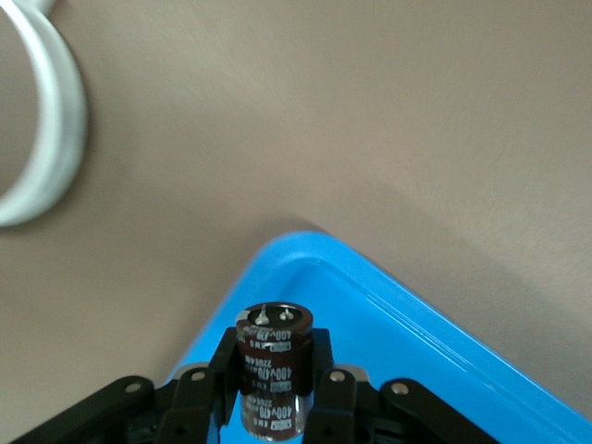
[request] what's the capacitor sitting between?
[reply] It's between the two black gripper fingers.
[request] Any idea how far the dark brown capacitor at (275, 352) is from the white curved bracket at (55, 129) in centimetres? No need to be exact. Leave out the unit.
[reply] 20
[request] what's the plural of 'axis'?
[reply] The plural of 'axis' is 'axes'.
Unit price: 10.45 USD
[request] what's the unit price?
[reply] The unit price is 10.45 USD.
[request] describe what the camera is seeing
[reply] A black gripper holds a dark cylindrical capacitor over the corner of a blue tray, with a curved white object off to the upper left on a plain beige-grey surface.
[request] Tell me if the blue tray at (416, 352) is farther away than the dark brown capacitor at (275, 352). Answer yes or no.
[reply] yes
